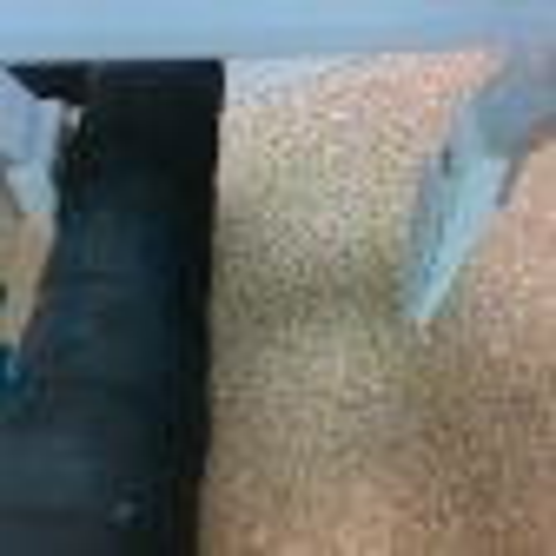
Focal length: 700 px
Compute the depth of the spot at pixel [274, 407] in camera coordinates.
273 mm.
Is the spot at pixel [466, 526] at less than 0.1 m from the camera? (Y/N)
N.
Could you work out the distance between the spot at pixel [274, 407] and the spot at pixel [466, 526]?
84 mm.
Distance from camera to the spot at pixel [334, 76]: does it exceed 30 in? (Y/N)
N.
